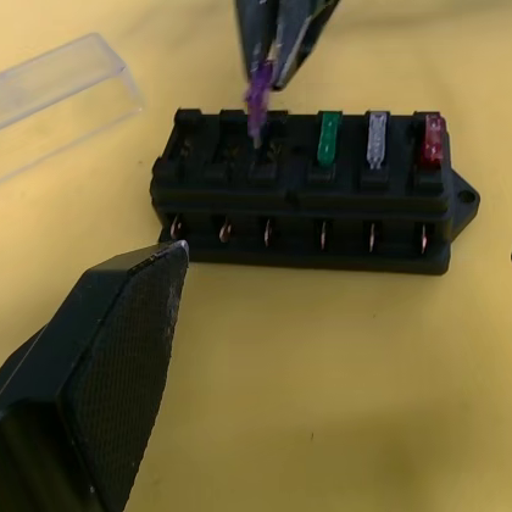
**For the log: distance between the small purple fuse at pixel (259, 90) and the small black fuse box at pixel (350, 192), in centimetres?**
3.9 centimetres

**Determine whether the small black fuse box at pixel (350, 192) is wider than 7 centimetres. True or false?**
false

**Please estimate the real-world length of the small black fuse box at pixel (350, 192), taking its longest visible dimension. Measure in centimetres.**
Probably 10.4 centimetres.

